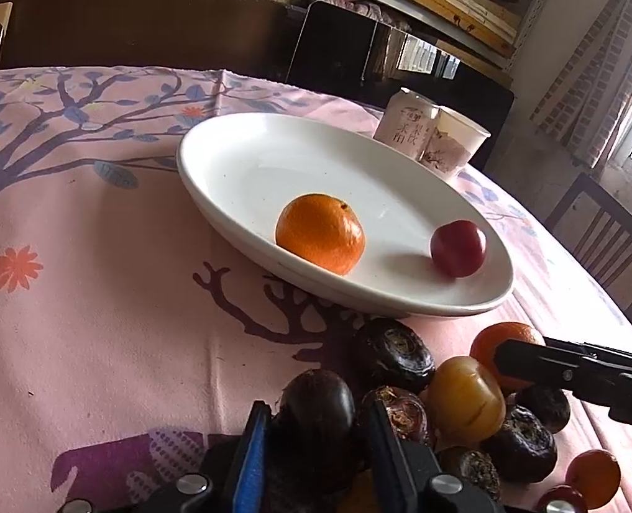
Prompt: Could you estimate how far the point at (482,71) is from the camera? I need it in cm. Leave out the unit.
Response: 135.7

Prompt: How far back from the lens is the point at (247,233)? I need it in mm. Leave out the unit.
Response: 172

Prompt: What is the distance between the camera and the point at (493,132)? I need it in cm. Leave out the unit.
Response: 146.5

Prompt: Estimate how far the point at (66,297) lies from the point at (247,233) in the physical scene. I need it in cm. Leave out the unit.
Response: 9.1

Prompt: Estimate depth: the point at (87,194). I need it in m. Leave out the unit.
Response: 0.213

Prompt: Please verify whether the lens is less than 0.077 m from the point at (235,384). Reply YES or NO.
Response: NO

